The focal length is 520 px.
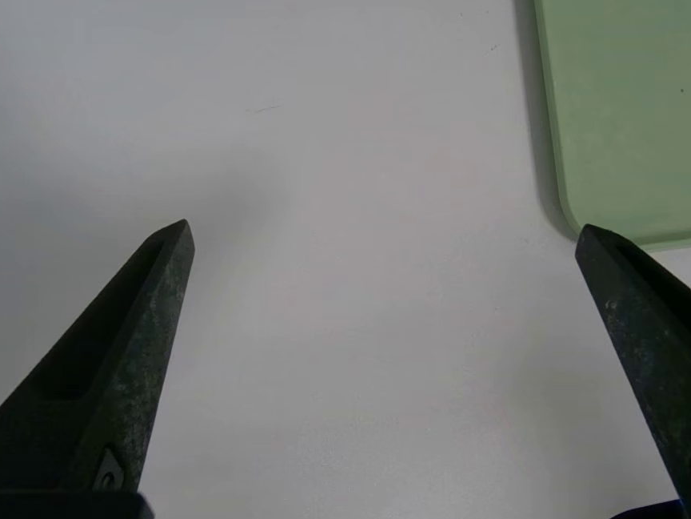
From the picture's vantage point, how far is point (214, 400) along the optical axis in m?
0.248

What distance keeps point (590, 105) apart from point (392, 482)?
226 millimetres

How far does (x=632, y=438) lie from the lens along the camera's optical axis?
0.276 metres

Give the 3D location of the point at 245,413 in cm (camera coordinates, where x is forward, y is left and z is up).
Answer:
(25.0, 4.9, -7.4)

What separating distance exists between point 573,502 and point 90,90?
1.057 feet

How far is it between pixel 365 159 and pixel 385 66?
0.167 feet

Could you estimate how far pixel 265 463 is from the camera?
25.0cm

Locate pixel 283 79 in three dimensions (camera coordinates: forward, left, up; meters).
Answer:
(0.260, 0.031, 0.091)

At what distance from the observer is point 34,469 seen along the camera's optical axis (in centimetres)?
6.3

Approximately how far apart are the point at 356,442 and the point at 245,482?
0.185 feet

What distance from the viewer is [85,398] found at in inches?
2.86

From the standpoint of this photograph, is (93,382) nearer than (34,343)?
Yes

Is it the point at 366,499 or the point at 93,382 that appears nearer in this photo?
the point at 93,382

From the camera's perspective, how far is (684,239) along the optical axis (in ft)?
0.918

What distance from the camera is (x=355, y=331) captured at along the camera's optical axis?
10.19 inches

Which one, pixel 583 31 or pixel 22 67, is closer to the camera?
pixel 22 67

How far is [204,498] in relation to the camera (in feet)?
0.804

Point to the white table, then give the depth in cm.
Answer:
(332, 351), 25.7 cm
